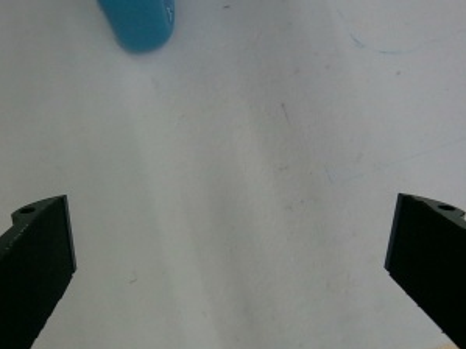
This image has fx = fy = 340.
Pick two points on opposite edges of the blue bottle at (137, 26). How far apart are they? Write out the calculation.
Real size ≈ 4.1 cm
Opposite edges: (111, 26), (172, 26)
Size in the image = 172 − 111 = 61 px
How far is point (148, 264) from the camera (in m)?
0.234
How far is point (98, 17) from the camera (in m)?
0.250
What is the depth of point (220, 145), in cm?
23.8
